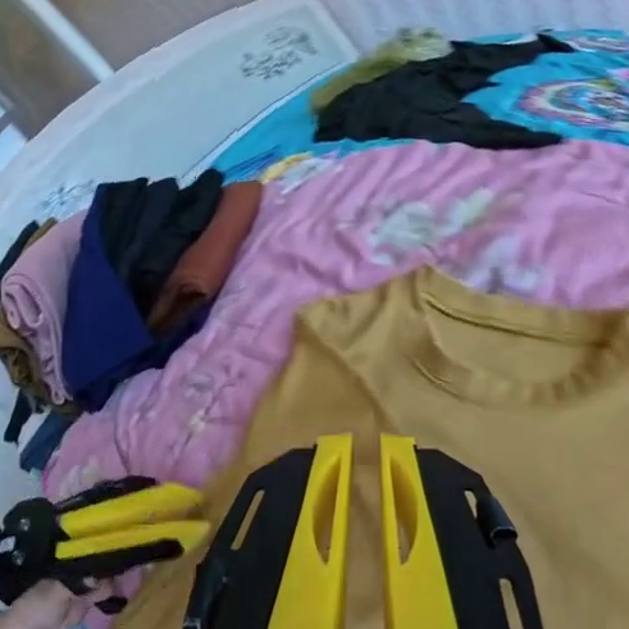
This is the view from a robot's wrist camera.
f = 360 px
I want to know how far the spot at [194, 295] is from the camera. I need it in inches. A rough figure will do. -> Depth: 19 in.
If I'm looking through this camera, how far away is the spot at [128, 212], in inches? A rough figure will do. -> Maybe 20 in.
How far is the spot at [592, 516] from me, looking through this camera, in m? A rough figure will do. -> Depth: 0.14 m.
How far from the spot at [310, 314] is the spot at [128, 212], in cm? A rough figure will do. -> About 35 cm apart.
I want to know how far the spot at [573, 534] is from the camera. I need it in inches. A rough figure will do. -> Around 5 in.
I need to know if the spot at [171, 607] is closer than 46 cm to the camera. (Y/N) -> Y
